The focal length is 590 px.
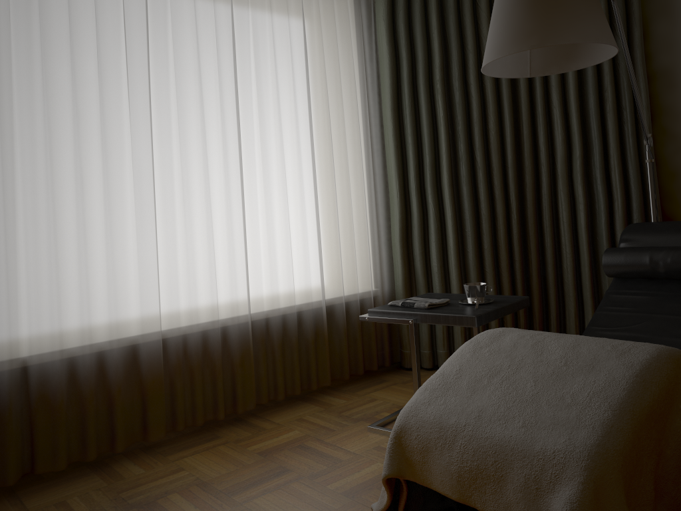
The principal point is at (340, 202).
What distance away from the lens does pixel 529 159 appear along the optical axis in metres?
3.41

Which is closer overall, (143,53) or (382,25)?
(143,53)

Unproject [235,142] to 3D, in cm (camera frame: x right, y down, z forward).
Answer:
(-51, -29, 285)

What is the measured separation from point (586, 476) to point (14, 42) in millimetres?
2375

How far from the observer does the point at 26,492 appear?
2.15 m

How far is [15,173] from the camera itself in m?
2.25

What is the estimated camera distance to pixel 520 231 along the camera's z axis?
3.41m

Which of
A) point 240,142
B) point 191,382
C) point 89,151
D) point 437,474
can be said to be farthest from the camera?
point 240,142

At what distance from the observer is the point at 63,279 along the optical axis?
232cm

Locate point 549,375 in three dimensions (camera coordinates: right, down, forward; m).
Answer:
(0.57, 0.47, 1.59)

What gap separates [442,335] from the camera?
3.36 metres

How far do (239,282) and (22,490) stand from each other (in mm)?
1160

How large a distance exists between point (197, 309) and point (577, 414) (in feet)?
5.70

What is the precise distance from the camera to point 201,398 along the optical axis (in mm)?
2634

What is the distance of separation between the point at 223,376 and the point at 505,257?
1698 millimetres

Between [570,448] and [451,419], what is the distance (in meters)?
0.33

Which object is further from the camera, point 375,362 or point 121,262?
point 375,362

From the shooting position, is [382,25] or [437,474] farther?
[382,25]

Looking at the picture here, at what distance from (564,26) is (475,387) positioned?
1.14 meters

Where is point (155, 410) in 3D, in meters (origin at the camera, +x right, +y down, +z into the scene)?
(-0.78, 0.88, 2.48)

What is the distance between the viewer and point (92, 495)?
6.86ft

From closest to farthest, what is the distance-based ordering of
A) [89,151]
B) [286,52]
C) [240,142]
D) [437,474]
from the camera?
[437,474]
[89,151]
[240,142]
[286,52]

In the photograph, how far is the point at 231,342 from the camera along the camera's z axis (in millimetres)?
2772
